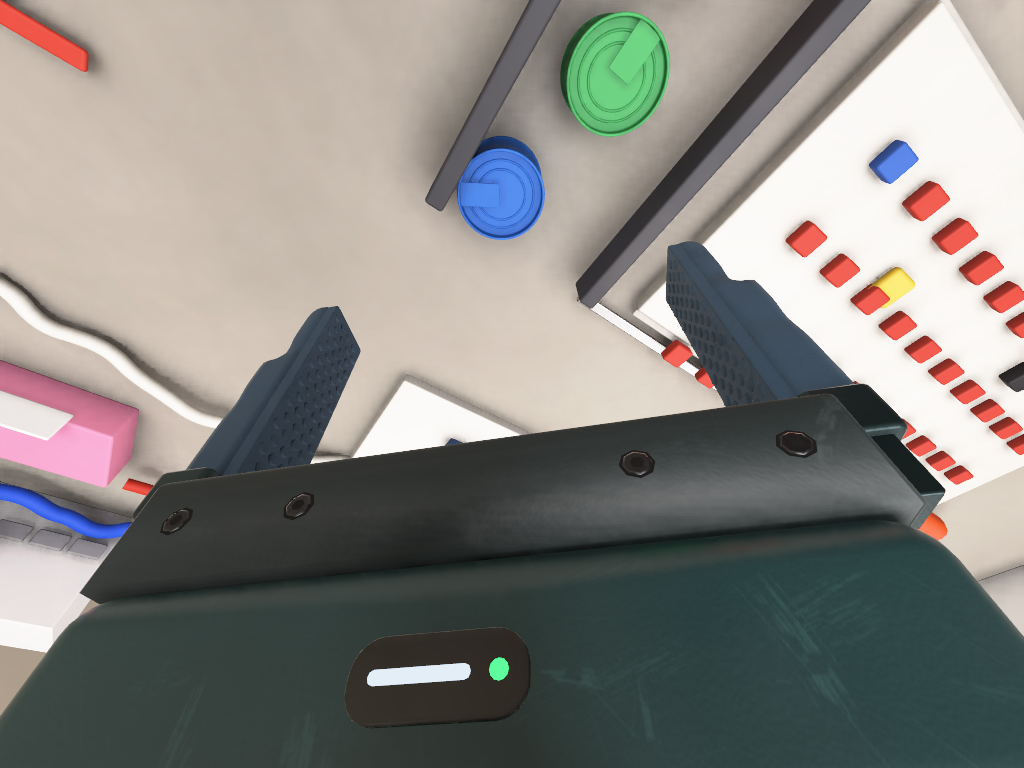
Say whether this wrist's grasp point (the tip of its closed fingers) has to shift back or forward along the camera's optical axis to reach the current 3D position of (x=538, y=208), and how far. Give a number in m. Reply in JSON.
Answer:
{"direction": "forward", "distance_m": 0.123}

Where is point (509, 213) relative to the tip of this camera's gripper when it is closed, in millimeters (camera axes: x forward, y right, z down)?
(125, 2, -80)

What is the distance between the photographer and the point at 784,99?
26.4 cm

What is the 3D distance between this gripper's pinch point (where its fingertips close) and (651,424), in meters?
0.10

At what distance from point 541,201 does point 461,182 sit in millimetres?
50

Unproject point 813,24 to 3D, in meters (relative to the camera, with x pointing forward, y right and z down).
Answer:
(0.212, 0.148, -0.176)

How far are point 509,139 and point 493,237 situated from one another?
0.06 metres

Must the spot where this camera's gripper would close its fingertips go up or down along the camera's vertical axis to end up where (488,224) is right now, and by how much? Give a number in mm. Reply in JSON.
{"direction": "up", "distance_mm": 74}

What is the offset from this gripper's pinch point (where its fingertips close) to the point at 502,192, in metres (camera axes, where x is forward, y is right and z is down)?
(0.117, -0.002, -0.089)

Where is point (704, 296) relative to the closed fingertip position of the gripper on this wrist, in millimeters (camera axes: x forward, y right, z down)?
(-39, 53, 6)

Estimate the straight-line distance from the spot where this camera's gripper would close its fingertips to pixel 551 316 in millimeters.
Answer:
215

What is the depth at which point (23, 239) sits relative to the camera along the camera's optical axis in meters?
0.32

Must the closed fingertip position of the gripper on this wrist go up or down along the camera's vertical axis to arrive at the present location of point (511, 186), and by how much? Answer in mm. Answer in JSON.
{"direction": "up", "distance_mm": 92}

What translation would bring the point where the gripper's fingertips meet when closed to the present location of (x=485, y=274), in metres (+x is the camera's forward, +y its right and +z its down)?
(0.186, -0.017, -0.056)

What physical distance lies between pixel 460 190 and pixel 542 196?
0.164 feet

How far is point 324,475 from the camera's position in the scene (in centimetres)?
7.0

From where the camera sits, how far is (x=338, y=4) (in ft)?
0.77

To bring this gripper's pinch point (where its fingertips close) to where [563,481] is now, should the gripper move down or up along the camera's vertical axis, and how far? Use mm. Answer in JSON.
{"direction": "down", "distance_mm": 42}

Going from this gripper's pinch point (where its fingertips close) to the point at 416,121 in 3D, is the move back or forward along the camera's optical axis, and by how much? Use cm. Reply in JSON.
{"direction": "forward", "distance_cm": 12.0}

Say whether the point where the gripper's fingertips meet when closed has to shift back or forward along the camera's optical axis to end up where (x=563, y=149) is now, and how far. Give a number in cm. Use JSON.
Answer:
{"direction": "forward", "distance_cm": 13.0}
